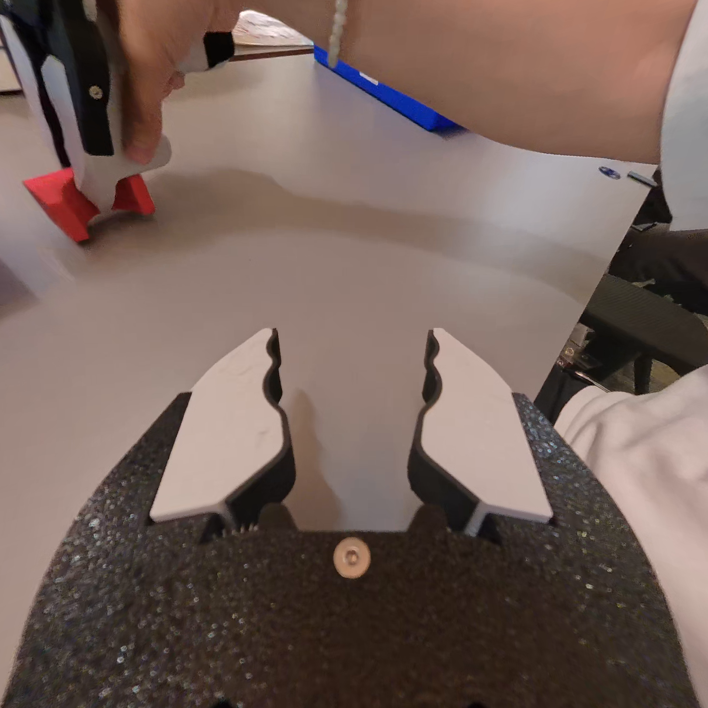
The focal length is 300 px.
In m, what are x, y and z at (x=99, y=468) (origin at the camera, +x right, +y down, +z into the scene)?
(-0.125, 0.056, 0.146)

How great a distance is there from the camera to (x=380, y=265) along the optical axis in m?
0.262

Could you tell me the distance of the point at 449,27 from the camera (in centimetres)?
18.3

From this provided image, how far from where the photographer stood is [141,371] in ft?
0.576

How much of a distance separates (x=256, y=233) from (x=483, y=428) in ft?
0.807

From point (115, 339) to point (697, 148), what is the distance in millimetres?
382

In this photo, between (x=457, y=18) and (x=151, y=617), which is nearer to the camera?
(x=151, y=617)

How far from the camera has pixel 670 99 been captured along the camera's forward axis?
0.606ft

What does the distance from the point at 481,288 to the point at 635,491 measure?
178 millimetres

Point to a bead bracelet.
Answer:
(337,30)

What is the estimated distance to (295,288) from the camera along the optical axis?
0.231m

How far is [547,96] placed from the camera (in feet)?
0.681

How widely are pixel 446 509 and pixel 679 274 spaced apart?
1.175 m

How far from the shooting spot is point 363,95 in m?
0.462

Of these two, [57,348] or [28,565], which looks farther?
[57,348]

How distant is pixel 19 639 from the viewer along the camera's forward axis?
0.364 feet

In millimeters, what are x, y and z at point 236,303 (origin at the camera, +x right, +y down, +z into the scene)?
(-84, -37, 214)

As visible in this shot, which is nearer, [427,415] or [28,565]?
[427,415]

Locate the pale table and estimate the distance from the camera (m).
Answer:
(344,237), 0.274 m
